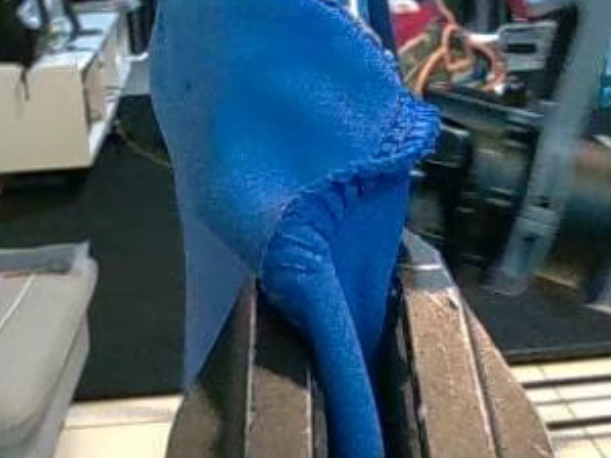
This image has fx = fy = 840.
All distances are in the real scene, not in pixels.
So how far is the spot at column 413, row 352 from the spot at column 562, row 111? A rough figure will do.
21cm
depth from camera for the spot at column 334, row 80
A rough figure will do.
9cm
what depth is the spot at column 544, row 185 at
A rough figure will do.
28cm
